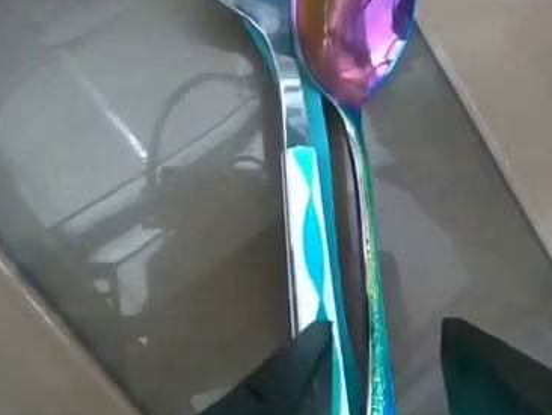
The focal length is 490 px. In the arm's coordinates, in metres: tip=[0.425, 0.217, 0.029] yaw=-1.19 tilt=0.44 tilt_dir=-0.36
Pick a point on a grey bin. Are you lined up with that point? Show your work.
Grey bin: at (32, 199)
Spot straight below the gripper: (369, 327)
Gap right in the image ~ -0.077 m
Gap up in the image ~ 0.031 m
Image right, in the arm's axes = (cos(yaw), sin(yaw)) = (cos(-1.19), sin(-1.19)) = (0.372, -0.928)
Image up, in the arm's axes = (-sin(yaw), cos(yaw)) = (0.928, 0.372)
Move = gap right * image right + gap up * image up = -0.077 * (0.372, -0.928) + 0.031 * (0.928, 0.372) = (0.000, 0.083) m
Target = tip + move = (0.425, 0.217) + (0.000, 0.083) = (0.425, 0.300) m
Distance to move = sqrt(0.000**2 + 0.083**2) = 0.083 m
Lined up (within 0.02 m)? 0.083 >= 0.02, so no
